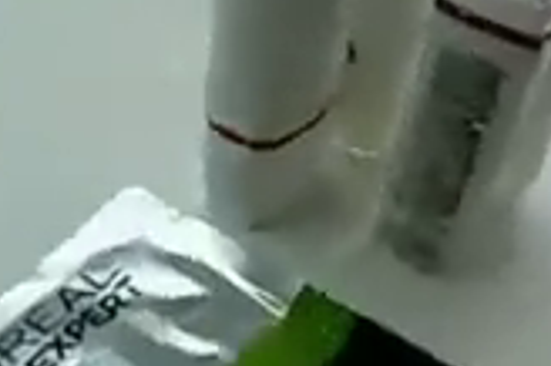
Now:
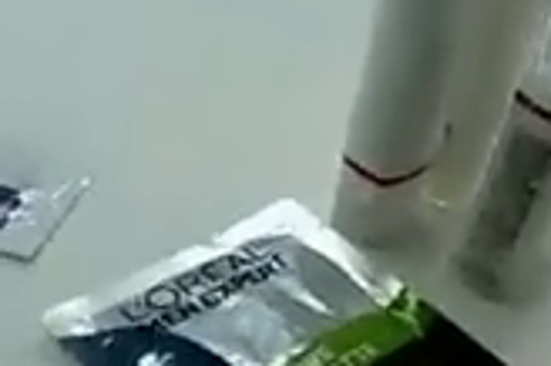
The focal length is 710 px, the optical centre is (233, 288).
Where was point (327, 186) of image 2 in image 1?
[195, 159]
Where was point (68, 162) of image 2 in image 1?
out of view
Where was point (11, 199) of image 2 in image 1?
out of view
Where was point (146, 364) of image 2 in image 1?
out of view
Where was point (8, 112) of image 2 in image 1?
out of view
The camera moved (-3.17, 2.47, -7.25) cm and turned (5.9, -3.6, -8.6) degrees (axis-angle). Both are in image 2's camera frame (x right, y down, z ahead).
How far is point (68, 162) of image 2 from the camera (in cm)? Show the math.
Match in image 1: out of view, so can't triangulate
Estimated depth ≈ 30.3 cm
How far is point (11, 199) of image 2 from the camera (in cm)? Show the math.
Match in image 1: out of view, so can't triangulate
Estimated depth ≈ 28.1 cm
